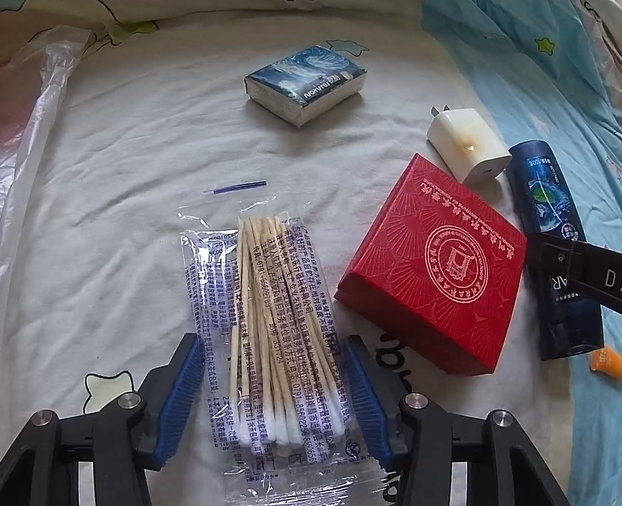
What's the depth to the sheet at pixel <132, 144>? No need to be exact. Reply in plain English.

The sheet at pixel <132, 144> appears at a camera distance of 15 cm.

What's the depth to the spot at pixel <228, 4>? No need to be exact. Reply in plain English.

The spot at pixel <228, 4> appears at a camera distance of 21 cm.

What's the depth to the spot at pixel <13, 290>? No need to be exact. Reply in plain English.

The spot at pixel <13, 290> appears at a camera distance of 10 cm.

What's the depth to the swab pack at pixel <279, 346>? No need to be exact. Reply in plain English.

The swab pack at pixel <279, 346> appears at a camera distance of 11 cm.

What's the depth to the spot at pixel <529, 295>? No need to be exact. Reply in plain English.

The spot at pixel <529, 295> appears at a camera distance of 15 cm.

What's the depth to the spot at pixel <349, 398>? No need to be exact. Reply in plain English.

The spot at pixel <349, 398> appears at a camera distance of 10 cm.

